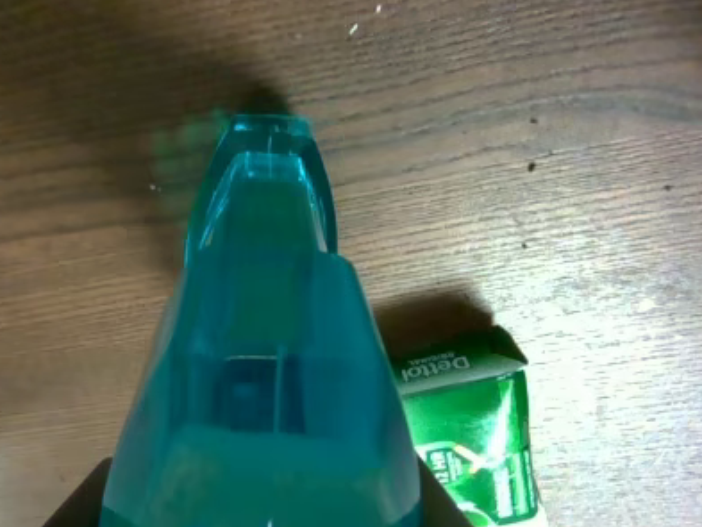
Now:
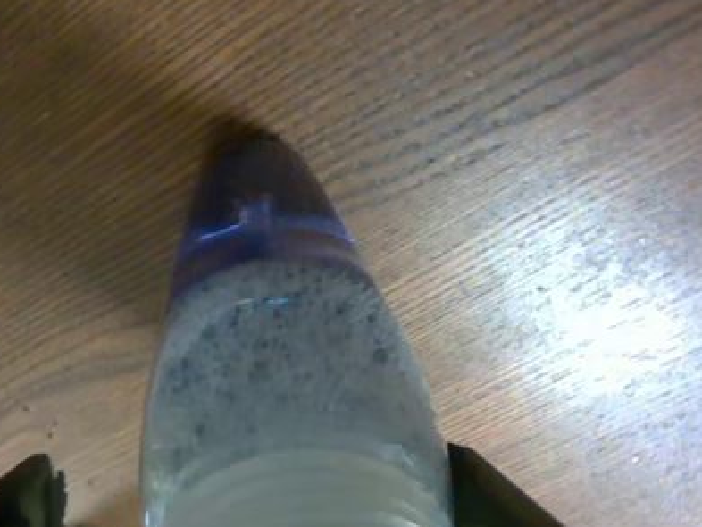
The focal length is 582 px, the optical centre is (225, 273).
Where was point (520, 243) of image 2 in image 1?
out of view
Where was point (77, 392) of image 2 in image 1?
[601, 123]
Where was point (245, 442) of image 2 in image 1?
moved
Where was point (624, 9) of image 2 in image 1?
out of view
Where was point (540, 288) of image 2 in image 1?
out of view
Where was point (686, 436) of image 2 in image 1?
out of view
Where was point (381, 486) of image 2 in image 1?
moved
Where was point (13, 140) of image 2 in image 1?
out of view
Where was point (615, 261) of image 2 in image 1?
out of view
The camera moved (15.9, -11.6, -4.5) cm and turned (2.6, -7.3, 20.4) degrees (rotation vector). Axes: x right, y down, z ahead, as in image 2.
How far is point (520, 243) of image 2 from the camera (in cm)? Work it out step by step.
Same point in image 1: out of view, so can't triangulate
Depth ≈ 17.8 cm
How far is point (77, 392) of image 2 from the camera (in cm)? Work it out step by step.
Same point in image 1: (601, 123)
Lens distortion: small
Corrected for the turn = (601, 123) rotated by (-2.6, 7.3, -20.4) degrees = (627, -5)
Disparity in x = 627 - 77 = 550 px
Pixels from centre = 627 - 225 = 402 px
Depth = (focal length * move right - pixels from centre * move ahead) / disparity = (582 * 15.9 - 402 * (-4.5)) / 550 = (9253.8 - (-1809)) / 550 = 11062.8 / 550 = 20.1 cm
